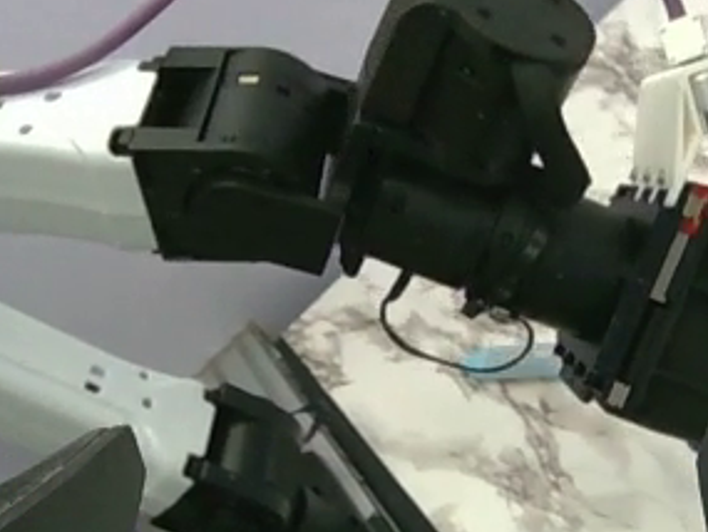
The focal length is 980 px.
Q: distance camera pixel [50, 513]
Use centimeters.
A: 12 centimeters
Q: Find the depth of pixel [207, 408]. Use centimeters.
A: 54 centimeters
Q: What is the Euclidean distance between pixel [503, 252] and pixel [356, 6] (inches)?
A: 18 inches
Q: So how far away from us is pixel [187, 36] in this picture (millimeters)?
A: 755 millimeters
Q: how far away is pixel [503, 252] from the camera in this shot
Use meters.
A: 0.38 meters
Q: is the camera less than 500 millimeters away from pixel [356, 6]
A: no
